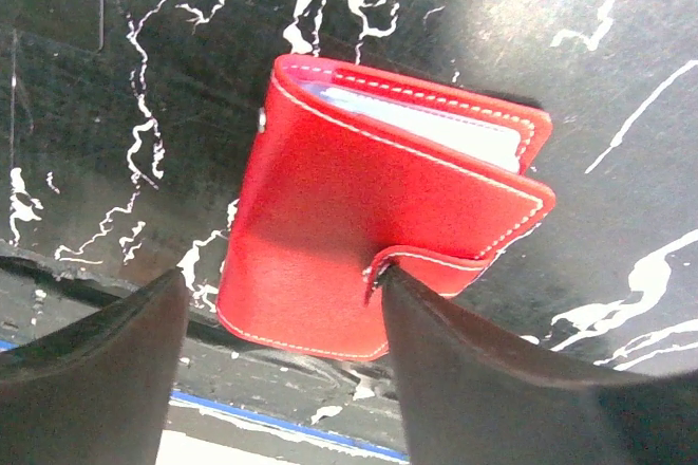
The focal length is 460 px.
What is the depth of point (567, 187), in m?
0.136
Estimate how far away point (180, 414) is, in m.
0.283
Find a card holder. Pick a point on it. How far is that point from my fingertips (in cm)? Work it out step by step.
Where the fingertips would meet: pixel (284, 275), depth ≈ 14.9 cm
Card holder: pixel (383, 182), depth ≈ 11.9 cm
Ahead = object depth - fingertip depth = 11.9 - 14.9 = -3.0 cm
Right of the fingertips ≈ 2.6 cm
Down from the fingertips ≈ -2.8 cm
Straight-line distance = √(ahead² + right² + down²) = √((-3.0)² + 2.6² + (-2.8)²) = 4.9 cm
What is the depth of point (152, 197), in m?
0.156
